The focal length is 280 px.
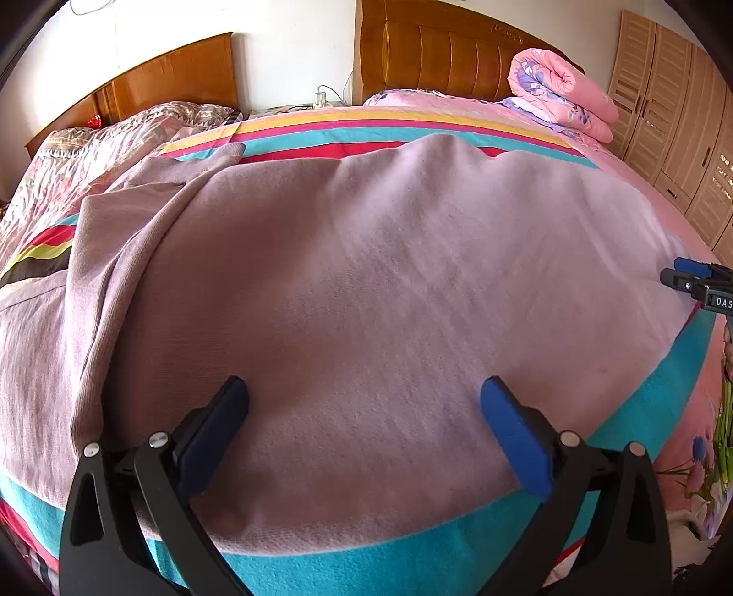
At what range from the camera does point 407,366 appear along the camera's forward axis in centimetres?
12.5

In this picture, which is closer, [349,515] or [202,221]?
[349,515]

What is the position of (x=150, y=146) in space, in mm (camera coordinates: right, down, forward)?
(-784, -566, 687)

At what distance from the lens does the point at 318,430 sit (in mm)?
106

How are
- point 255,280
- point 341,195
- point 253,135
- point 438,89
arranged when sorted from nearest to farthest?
point 255,280 → point 341,195 → point 253,135 → point 438,89

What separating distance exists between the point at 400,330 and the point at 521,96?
1730 millimetres

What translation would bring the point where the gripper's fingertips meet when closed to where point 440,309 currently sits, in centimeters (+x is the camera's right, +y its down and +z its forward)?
(3.9, -3.1, 1.5)

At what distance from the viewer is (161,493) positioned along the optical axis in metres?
0.042

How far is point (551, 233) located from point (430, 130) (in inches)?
9.90

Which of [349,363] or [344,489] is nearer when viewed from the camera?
[344,489]

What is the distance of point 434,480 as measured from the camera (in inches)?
3.70

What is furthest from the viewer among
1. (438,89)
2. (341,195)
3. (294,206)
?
(438,89)

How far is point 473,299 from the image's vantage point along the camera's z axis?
14.9 centimetres

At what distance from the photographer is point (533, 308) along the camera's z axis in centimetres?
14.6

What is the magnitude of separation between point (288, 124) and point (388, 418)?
0.400m

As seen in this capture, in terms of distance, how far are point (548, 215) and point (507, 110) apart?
1390mm

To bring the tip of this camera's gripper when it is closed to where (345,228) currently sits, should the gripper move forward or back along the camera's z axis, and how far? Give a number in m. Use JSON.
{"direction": "forward", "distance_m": 0.049}

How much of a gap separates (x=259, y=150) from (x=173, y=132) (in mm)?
971

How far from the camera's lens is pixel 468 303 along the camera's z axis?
147mm

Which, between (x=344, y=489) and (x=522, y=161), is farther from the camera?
(x=522, y=161)

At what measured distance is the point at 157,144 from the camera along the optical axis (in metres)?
0.717

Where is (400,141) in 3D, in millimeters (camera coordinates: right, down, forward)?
(42, -195, 304)

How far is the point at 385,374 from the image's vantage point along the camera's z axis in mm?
123

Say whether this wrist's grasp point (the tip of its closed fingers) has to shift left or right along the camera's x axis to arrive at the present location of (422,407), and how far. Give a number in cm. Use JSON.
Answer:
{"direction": "right", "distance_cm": 2.5}

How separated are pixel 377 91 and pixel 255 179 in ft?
4.475

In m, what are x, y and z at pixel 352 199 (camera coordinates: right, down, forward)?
(-0.009, -0.075, 0.198)

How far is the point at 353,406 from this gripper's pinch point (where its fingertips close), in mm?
20
